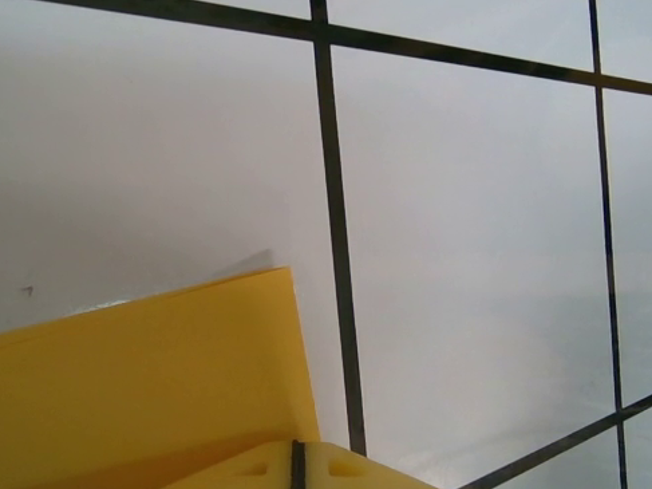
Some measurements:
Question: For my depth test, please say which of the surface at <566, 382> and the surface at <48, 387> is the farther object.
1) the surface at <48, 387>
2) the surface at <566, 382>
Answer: 2)

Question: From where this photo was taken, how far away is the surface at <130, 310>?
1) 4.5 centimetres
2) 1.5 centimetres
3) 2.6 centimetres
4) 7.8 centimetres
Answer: 4)

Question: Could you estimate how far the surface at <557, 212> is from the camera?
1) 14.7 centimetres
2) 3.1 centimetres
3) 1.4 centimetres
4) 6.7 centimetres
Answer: 1)

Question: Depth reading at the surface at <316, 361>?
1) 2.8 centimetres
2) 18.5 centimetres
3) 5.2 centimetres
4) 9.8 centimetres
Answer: 4)

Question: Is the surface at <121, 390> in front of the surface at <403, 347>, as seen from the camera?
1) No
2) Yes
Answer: 2)

